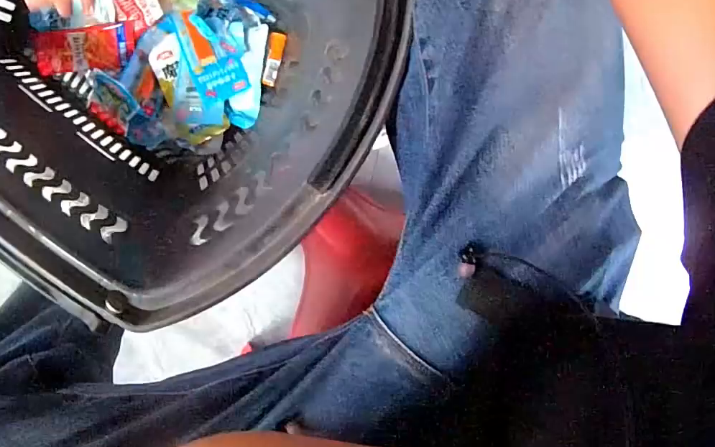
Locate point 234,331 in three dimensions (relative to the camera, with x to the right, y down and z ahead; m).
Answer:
(-0.219, 0.200, 0.763)

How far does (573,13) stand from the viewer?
0.705 feet

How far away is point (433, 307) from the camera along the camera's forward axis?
296 millimetres

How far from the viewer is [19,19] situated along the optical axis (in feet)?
1.40

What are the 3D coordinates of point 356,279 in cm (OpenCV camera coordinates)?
(0.0, 6.0, 46.7)

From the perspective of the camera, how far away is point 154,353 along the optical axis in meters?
0.72

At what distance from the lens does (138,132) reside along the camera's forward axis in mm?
538

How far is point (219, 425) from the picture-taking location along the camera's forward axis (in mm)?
260

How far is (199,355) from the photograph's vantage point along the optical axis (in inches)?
29.60

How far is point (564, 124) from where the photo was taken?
25.2cm

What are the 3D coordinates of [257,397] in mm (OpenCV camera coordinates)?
(-65, 120, 278)

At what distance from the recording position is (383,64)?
0.30m
